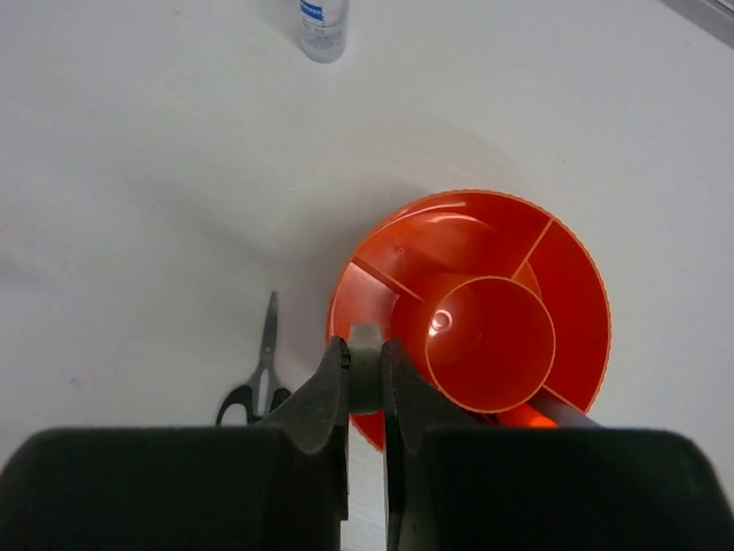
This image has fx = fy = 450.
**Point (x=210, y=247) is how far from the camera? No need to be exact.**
12 in

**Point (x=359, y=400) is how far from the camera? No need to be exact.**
5 in

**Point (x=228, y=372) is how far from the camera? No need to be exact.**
12 in

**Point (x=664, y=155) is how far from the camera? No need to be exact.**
13 in

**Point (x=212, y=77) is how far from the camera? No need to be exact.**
12 in

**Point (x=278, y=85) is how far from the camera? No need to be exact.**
12 in

